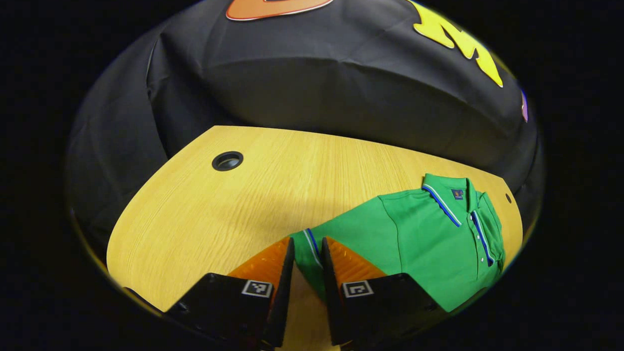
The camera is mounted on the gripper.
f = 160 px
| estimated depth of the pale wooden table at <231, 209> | 15.9 cm |
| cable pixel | cable not visible |
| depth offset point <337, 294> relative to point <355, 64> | -15.2 cm |
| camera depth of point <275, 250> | 11.3 cm |
